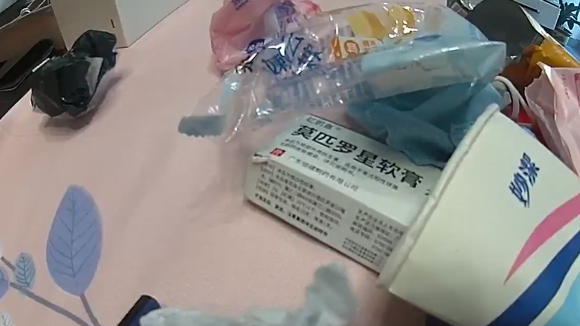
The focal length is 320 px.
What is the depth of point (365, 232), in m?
0.119
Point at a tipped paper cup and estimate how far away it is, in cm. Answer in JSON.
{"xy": [524, 255], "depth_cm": 6.9}
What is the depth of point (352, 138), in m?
0.140
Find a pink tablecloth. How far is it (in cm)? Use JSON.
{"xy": [180, 197], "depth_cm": 14.8}
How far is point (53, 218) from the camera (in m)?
0.142
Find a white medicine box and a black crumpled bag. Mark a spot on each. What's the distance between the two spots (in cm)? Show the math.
White medicine box: pixel (336, 187), depth ≈ 12.0 cm
Black crumpled bag: pixel (73, 75), depth ≈ 16.2 cm
Difference in the image plane ≈ 18.2 cm
Depth difference = 16.2 − 12.0 = 4.2 cm
Distance = √(difference in the image plane² + depth difference²) = √(18.2² + 4.2²) = 18.7 cm
